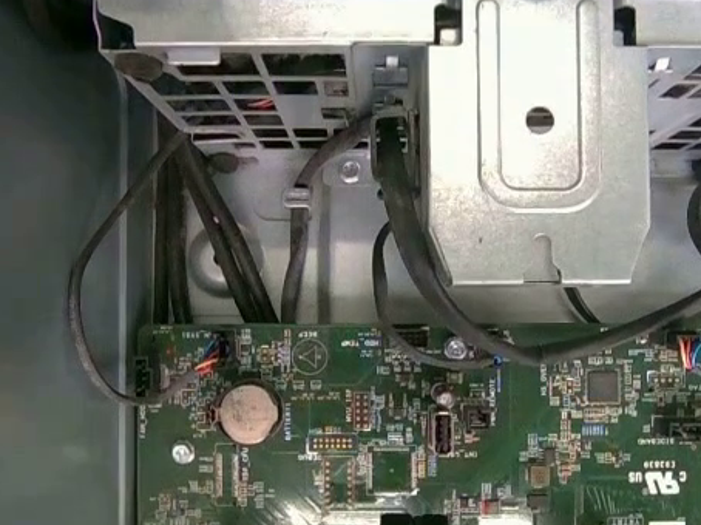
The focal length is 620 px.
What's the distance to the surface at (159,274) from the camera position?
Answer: 0.229 m or so.
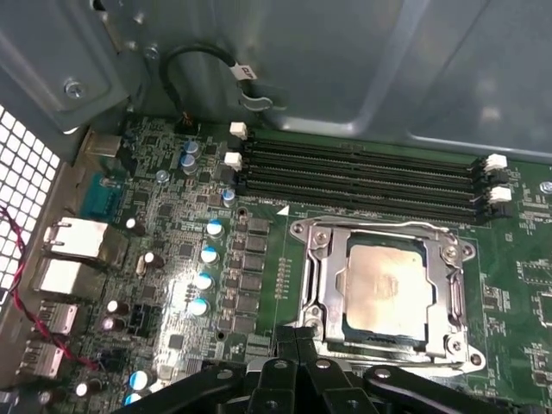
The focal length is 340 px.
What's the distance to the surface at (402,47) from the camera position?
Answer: 0.149 m or so.
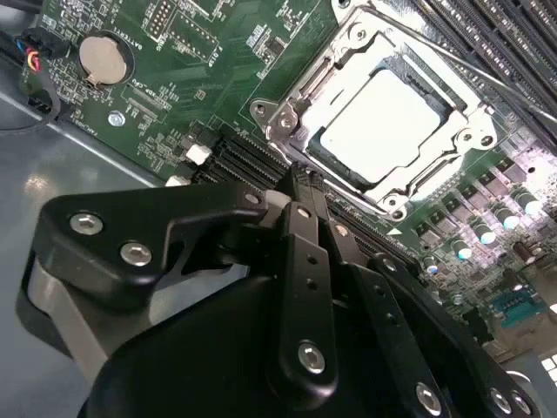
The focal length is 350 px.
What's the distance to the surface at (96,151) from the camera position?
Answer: 0.170 m or so.
